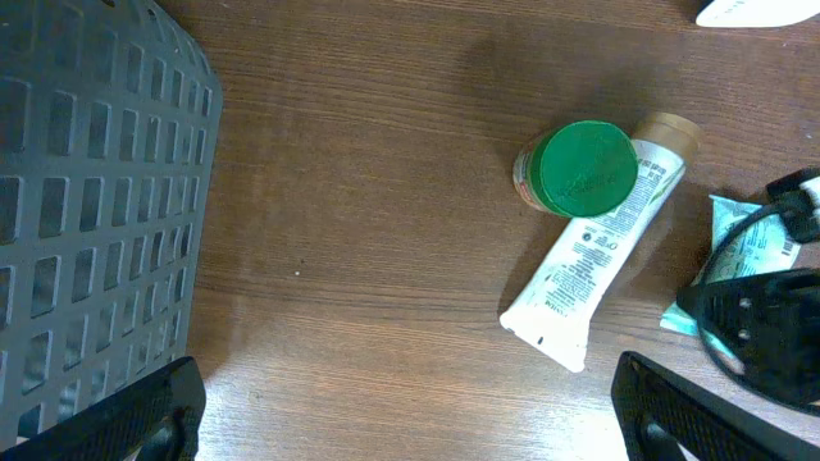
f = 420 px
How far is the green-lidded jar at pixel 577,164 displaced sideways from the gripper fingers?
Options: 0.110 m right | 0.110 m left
0.110 m right

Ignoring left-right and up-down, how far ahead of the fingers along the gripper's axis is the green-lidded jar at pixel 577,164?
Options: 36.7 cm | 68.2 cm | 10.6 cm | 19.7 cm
19.7 cm

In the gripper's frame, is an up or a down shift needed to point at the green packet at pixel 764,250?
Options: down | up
down

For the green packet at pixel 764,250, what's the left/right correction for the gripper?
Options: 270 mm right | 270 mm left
270 mm right

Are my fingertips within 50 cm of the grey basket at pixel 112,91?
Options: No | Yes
Yes

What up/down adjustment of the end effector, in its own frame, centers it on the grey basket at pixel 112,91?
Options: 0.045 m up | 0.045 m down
0.045 m up

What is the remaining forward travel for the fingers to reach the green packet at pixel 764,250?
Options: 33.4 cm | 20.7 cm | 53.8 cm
20.7 cm

